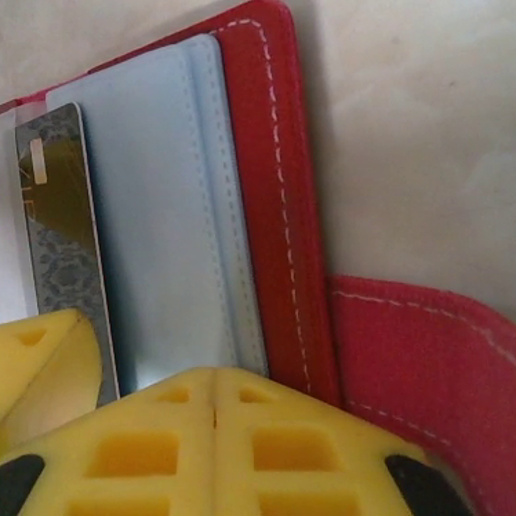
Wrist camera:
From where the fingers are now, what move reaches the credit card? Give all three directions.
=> left 3.9 centimeters / up 2.2 centimeters / forward 5.3 centimeters
